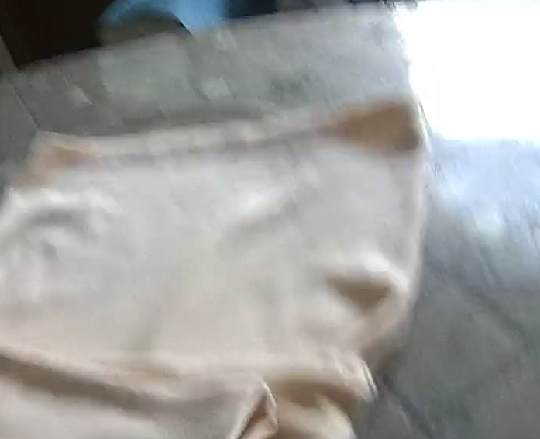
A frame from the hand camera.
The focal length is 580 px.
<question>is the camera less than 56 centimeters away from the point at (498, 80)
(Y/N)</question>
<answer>Y</answer>
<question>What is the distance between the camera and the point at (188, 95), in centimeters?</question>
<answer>46.1 centimeters</answer>
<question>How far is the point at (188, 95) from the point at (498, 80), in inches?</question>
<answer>9.4 inches</answer>
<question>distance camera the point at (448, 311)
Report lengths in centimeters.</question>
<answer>23.0 centimeters</answer>
